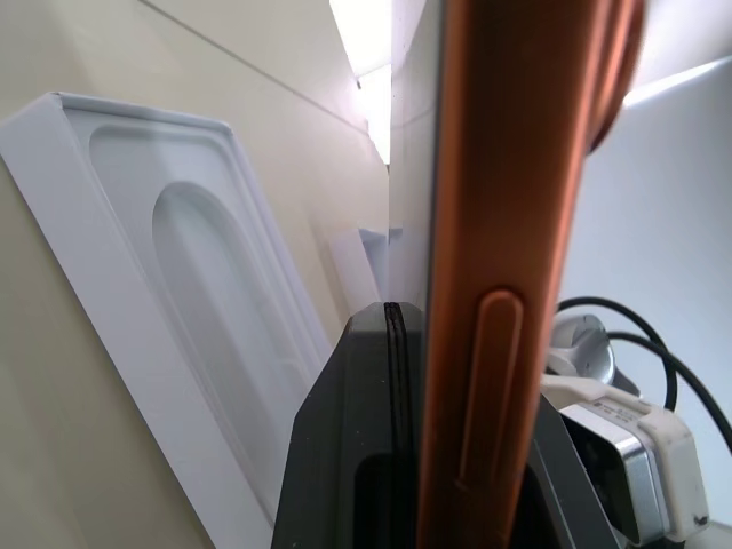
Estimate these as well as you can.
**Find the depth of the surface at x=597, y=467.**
6.5 inches.

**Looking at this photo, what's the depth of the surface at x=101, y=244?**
5.0 inches.

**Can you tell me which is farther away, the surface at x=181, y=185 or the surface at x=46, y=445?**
The surface at x=181, y=185.

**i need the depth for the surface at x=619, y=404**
6.8 inches.

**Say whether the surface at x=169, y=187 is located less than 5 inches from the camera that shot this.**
No.

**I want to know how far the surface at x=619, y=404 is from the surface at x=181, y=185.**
7.5 inches.

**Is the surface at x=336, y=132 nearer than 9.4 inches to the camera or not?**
No.

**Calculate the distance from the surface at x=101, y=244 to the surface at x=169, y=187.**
1.9 inches.

